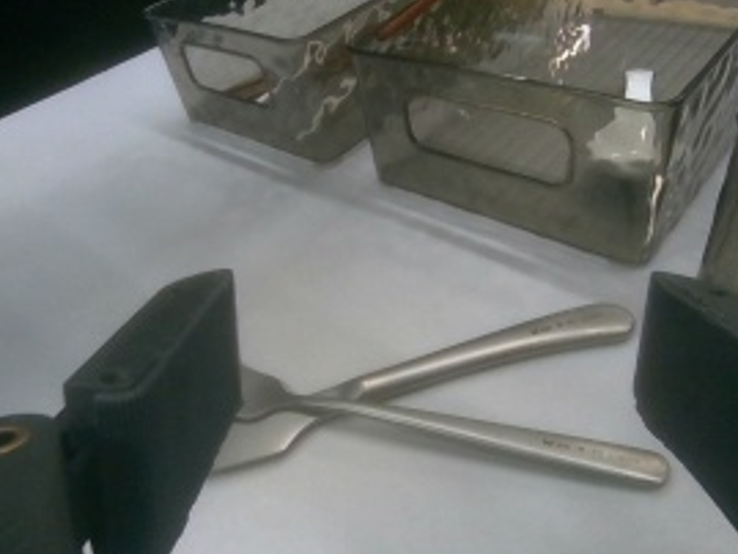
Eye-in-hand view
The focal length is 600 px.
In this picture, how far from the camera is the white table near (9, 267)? Roughly 33.1 cm.
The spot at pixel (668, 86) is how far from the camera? 34.9 cm from the camera.
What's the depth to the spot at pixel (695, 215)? 26.4 cm or so.
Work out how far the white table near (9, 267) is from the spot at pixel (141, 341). Somewhere around 30.6 cm.
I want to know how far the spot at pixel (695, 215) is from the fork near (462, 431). The distance is about 15.4 cm.
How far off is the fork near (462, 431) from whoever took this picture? It's roughly 20.2 cm from the lens.
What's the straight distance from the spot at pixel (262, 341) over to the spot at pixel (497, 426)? Straight line: 10.7 cm.
